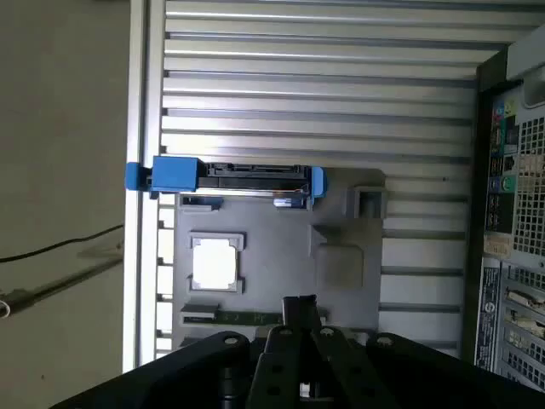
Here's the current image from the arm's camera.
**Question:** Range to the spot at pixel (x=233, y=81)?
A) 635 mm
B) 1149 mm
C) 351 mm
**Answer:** C)

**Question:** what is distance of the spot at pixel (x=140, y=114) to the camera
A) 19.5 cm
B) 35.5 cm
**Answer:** B)

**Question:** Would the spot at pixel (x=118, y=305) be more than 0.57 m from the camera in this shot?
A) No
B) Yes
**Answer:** B)

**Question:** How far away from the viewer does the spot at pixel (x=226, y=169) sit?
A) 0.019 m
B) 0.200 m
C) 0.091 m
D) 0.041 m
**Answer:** B)

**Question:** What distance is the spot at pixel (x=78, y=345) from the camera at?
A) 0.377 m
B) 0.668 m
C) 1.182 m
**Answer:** C)

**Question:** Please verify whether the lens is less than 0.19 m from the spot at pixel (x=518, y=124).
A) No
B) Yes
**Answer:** A)

